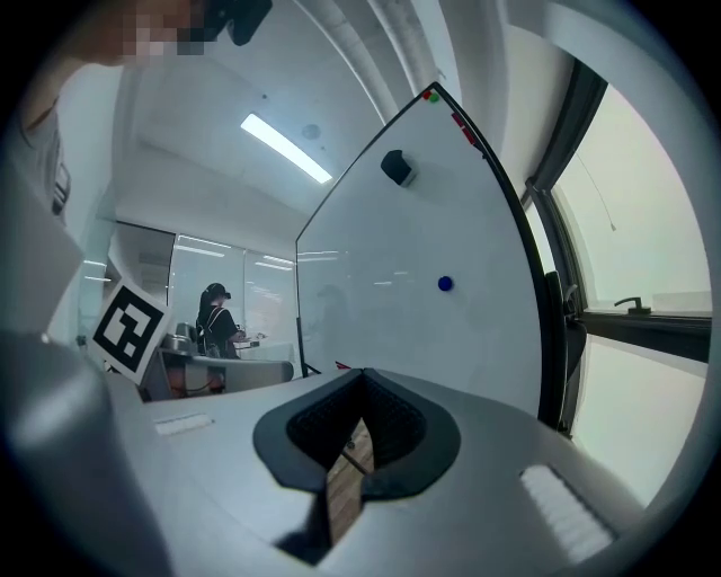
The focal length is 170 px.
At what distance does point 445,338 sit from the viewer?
32.4 centimetres

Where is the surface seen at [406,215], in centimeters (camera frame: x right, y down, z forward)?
(11.2, -17.7, 40.5)

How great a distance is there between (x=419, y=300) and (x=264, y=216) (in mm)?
3338

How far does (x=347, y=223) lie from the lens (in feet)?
2.04

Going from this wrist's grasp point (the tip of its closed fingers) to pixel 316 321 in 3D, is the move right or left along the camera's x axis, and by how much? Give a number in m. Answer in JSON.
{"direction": "left", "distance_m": 0.235}

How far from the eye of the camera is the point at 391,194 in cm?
44.1

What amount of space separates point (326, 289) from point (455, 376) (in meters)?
0.62

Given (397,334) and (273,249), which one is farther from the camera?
(273,249)

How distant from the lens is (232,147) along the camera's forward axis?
5.203 feet

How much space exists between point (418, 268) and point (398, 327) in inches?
6.24

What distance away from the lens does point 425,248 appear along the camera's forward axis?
36.5cm

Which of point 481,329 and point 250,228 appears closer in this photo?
point 481,329

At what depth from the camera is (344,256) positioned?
2.099 feet

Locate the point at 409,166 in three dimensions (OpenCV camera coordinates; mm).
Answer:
(125, -314, 386)

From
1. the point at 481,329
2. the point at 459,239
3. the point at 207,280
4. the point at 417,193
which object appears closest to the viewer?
the point at 481,329

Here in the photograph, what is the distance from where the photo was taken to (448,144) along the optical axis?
0.965 feet

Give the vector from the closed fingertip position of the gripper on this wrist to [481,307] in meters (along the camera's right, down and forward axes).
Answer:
(0.222, -0.014, 0.162)

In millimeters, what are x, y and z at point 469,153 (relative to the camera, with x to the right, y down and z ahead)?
(220, -271, 263)

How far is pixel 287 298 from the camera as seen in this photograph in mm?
3090

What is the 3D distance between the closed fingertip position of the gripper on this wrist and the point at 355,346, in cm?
50.4

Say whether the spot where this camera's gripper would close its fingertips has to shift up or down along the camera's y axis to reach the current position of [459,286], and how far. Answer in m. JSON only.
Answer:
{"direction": "up", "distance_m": 0.051}

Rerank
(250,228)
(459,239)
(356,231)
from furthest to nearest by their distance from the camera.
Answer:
(250,228) → (356,231) → (459,239)

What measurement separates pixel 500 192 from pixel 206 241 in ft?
10.33

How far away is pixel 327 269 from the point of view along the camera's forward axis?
75.9 cm

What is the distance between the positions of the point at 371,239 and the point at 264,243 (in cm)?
296.8

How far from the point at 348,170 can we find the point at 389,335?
645 millimetres

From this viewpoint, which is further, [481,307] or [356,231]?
[356,231]
